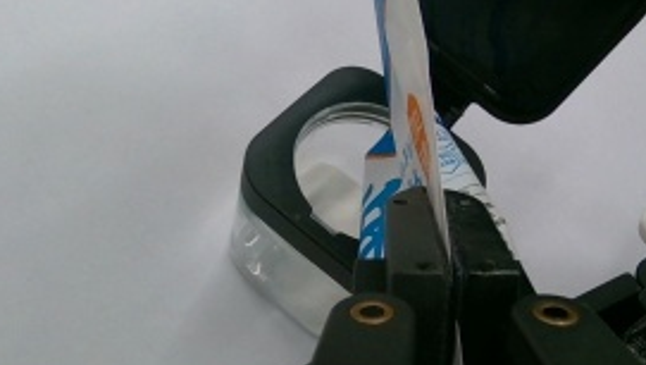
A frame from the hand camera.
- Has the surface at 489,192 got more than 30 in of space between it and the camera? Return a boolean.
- false
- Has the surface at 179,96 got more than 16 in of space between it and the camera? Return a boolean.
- false
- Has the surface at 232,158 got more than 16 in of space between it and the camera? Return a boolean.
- false
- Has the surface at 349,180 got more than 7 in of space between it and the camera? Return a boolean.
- true
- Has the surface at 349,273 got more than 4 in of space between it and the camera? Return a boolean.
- true
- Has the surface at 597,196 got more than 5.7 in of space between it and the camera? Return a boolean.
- true
